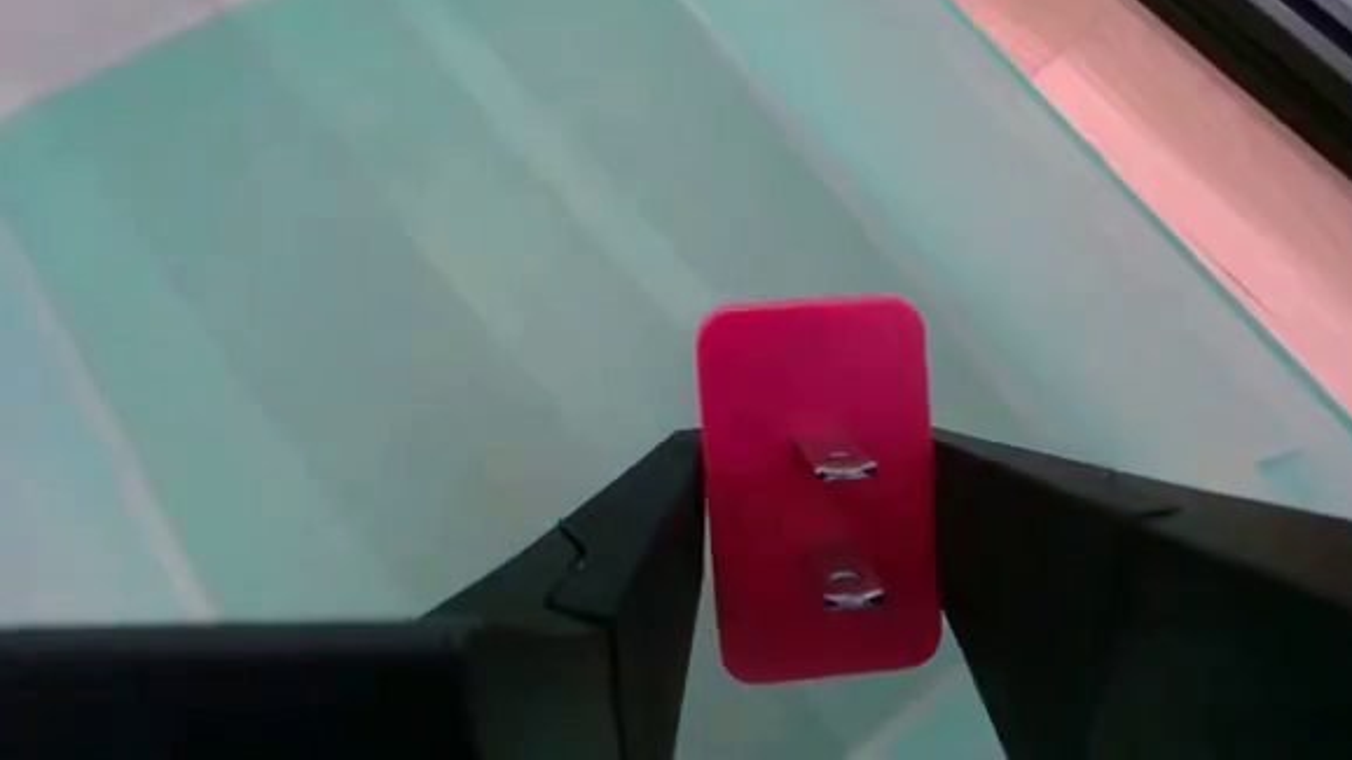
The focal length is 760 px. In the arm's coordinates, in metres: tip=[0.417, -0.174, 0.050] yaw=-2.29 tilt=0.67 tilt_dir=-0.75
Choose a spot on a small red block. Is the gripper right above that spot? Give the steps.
Small red block: at (815, 480)
Going straight down, the gripper lands at: (821, 467)
Gap right in the image ≈ -0.002 m
Gap up in the image ≈ -0.003 m
Image right, in the arm's axes = (cos(yaw), sin(yaw)) = (cos(-2.29), sin(-2.29)) = (-0.659, -0.752)
Image up, in the arm's axes = (-sin(yaw), cos(yaw)) = (0.752, -0.659)
Move = gap right · image right + gap up · image up = -0.002 · (-0.659, -0.752) + (-0.003) · (0.752, -0.659) = (-0.001, 0.003) m
Target = tip + move = (0.417, -0.174) + (-0.001, 0.003) = (0.416, -0.171) m
Distance to move = √((-0.001)² + 0.003²) = 0.003 m
Lined up (within 0.02 m)? 0.003 < 0.02, so yes
